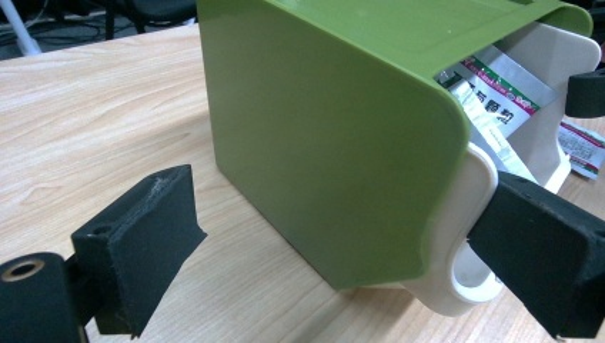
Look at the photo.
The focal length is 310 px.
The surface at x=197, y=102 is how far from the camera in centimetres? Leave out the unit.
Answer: 27.8
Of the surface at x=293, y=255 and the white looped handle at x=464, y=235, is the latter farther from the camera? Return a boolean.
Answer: false
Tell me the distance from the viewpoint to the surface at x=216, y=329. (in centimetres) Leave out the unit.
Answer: 15.2
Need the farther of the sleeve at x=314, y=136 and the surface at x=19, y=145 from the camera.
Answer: surface at x=19, y=145
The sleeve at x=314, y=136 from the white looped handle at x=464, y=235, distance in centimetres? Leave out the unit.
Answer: 6.3
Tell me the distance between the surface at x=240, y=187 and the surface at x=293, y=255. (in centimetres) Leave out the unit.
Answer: 5.7
